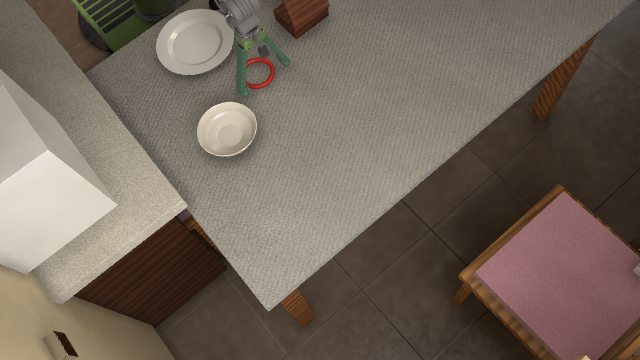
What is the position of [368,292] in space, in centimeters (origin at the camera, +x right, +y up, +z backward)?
(19.4, -45.0, -218.8)

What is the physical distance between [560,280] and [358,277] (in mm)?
809

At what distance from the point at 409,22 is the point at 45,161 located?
114.6cm

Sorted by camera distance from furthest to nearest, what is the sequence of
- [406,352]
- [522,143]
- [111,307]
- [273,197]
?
[522,143] → [406,352] → [111,307] → [273,197]

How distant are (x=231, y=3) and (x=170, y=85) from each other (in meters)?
0.488

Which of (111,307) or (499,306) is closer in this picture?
(499,306)

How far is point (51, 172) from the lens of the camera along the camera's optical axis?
1.208 meters

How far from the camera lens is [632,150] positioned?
91.01 inches

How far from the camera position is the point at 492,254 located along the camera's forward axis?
1.735 meters

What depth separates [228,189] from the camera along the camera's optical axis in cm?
158.5

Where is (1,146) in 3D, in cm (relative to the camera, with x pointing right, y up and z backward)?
(-68.0, 7.2, -116.9)

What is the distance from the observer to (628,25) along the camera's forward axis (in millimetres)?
2548

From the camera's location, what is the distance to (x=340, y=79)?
5.552ft

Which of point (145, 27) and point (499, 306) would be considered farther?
point (145, 27)

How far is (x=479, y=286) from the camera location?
170.0 centimetres

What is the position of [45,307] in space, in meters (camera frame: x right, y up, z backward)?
(-0.686, -0.319, -1.368)

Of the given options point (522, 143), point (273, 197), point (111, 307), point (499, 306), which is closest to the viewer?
point (273, 197)

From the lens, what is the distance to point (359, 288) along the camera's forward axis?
2.198m

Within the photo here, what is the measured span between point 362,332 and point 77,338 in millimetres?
1087

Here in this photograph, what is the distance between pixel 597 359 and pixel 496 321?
55.9 cm

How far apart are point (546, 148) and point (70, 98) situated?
1868 mm

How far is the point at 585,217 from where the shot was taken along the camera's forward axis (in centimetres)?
171.1

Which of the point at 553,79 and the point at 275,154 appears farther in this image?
the point at 553,79
